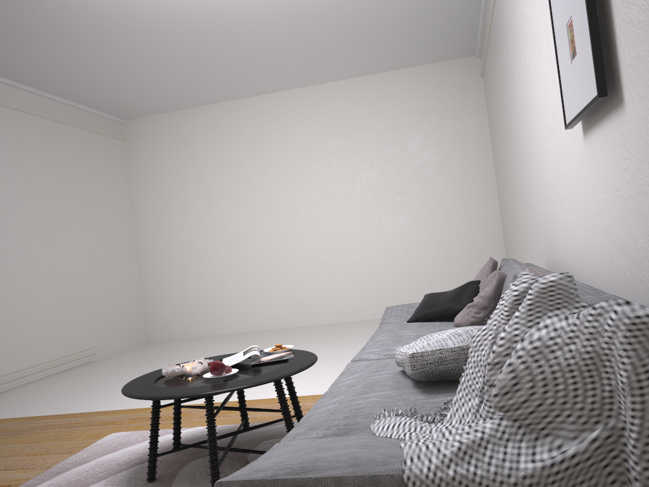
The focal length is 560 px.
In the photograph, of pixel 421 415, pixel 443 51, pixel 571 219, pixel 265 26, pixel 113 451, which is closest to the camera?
pixel 421 415

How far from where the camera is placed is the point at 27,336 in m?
5.87

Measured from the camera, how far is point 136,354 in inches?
275

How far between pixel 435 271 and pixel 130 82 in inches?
172

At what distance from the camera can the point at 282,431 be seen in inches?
121

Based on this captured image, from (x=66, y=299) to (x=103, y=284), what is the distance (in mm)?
721

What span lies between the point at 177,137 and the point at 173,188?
0.72 meters

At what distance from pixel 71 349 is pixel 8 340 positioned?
0.94m

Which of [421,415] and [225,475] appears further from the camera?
[225,475]

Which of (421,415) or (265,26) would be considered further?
(265,26)

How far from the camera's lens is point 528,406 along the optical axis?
117 cm

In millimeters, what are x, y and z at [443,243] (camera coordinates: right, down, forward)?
(1256, -4, 7271)

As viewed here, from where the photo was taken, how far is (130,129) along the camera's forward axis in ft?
26.6

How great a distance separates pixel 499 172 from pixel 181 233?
174 inches

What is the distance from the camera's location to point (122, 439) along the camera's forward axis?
330 centimetres

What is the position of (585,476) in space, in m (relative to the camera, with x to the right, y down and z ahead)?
(0.44, 0.43, 1.04)

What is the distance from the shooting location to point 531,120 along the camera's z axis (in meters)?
3.71

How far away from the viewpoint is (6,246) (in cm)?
573

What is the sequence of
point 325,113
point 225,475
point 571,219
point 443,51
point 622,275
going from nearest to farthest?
point 622,275 < point 225,475 < point 571,219 < point 443,51 < point 325,113

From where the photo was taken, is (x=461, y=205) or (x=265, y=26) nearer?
(x=265, y=26)

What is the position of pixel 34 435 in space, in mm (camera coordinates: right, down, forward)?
(-2043, 1254, 3674)

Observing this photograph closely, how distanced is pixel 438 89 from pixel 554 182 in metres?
4.41

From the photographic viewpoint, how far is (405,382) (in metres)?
2.02
